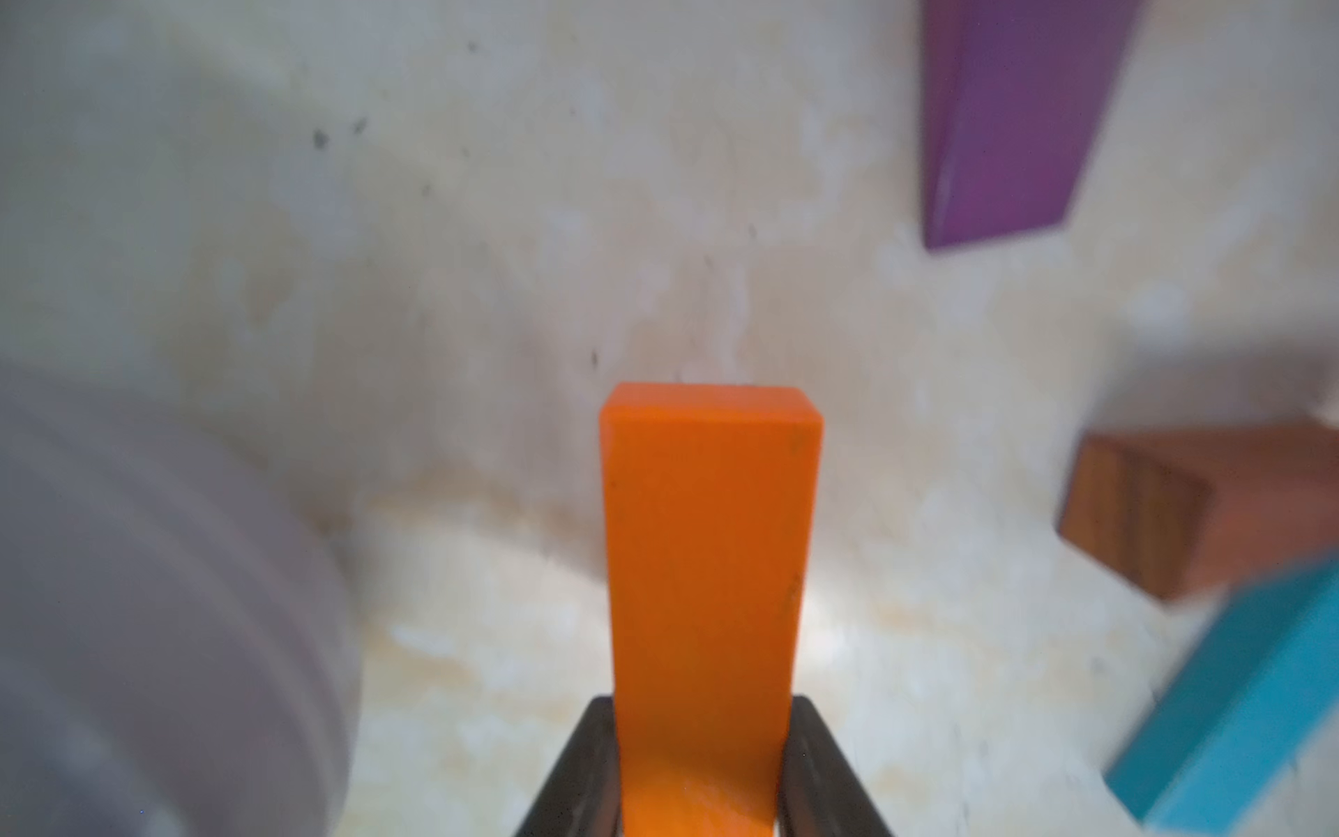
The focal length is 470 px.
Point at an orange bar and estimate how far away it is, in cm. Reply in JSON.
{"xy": [713, 774], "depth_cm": 7.8}
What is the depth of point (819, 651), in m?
0.125
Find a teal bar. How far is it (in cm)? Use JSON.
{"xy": [1238, 722], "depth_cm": 12.3}
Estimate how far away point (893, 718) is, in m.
0.134
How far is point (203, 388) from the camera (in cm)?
9.6
